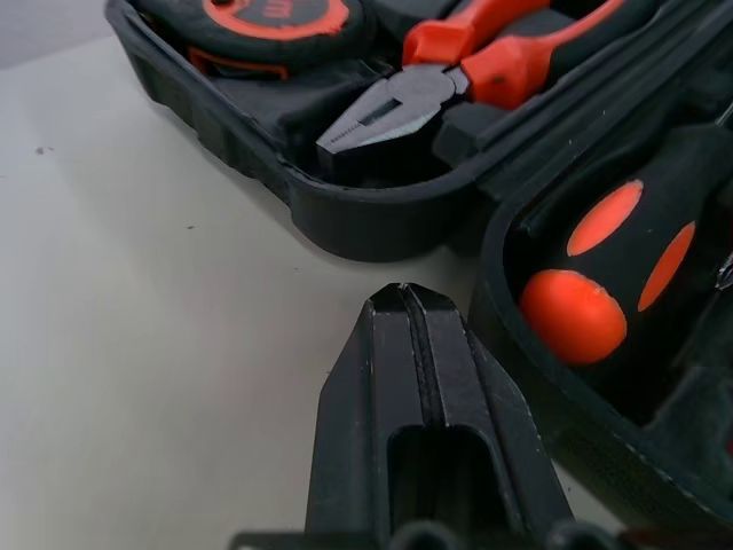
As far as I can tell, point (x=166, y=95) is fourteen centimetres from the camera.
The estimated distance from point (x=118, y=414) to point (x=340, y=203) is seven centimetres.
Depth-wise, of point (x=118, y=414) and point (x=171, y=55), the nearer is point (x=118, y=414).
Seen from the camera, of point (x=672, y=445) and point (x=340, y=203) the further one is point (x=340, y=203).
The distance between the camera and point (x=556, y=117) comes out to twelve centimetres.
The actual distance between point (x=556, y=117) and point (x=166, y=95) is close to eleven centimetres.
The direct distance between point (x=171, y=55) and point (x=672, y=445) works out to fifteen centimetres.
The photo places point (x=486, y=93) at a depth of thirteen centimetres.
